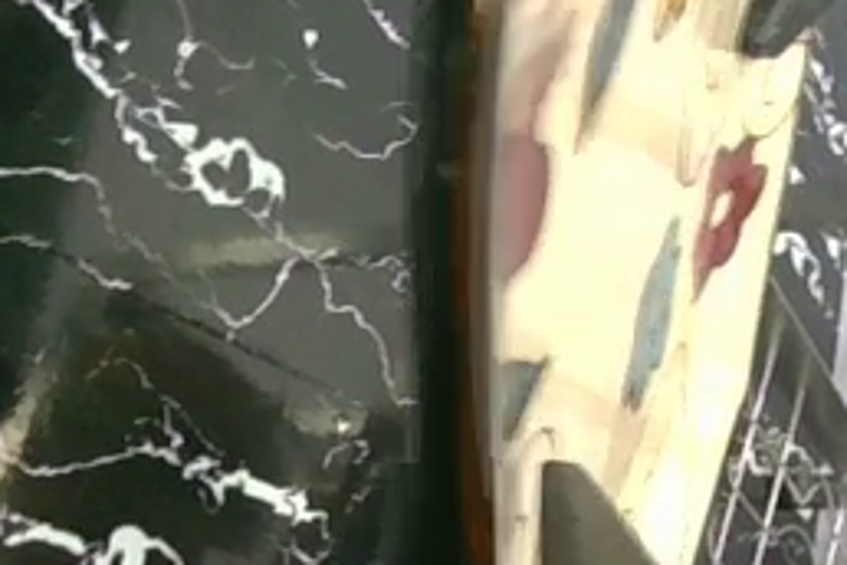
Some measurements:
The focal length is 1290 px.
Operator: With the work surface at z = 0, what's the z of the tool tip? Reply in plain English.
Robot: The fingertips are 22.7 centimeters off the work surface.
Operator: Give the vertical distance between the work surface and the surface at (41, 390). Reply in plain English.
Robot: The surface at (41, 390) is 0.0 centimeters above the work surface.
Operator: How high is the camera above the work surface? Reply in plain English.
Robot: The camera is 31.6 centimeters above the work surface.
